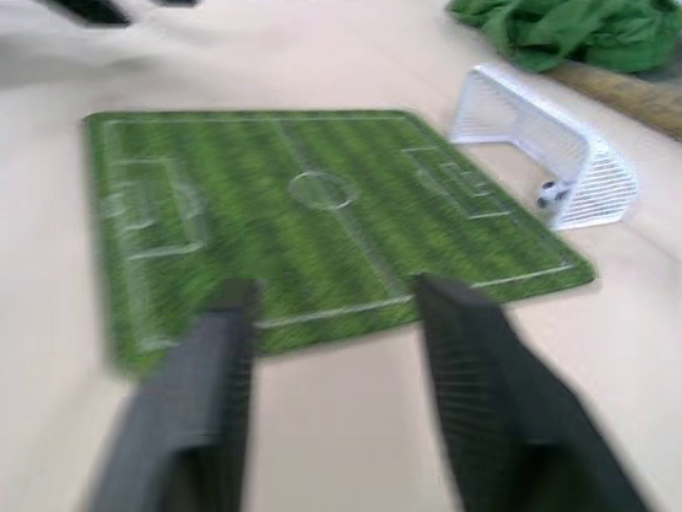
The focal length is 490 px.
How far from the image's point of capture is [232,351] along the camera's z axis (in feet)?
0.224

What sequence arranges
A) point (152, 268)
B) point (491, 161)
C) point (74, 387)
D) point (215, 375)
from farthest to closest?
point (491, 161)
point (152, 268)
point (74, 387)
point (215, 375)

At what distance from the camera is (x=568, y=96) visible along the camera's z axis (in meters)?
0.524

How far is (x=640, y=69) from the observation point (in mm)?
564

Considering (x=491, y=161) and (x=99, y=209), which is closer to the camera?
(x=99, y=209)

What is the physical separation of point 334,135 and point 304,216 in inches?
4.15

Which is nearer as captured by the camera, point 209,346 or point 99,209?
point 209,346

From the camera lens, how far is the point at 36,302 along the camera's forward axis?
17.6 centimetres

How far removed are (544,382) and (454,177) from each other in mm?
262

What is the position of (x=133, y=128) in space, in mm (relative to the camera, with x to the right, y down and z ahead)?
(-127, -78, 289)

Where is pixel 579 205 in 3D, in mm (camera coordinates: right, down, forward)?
(143, -30, 297)

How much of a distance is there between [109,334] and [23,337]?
0.095 ft

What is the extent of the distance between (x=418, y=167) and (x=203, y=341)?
27.0 centimetres

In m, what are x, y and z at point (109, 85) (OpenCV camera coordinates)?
(-0.163, -0.120, 0.332)

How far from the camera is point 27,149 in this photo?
255mm

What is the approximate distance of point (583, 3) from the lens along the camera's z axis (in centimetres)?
53.7

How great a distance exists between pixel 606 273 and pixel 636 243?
0.048 m

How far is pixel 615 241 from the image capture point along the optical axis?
0.292 metres

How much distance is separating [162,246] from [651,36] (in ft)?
1.959

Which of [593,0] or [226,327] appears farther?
[593,0]

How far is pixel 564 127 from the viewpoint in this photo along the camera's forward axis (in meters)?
0.292

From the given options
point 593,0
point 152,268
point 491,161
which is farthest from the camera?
point 593,0

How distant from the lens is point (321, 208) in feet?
0.854
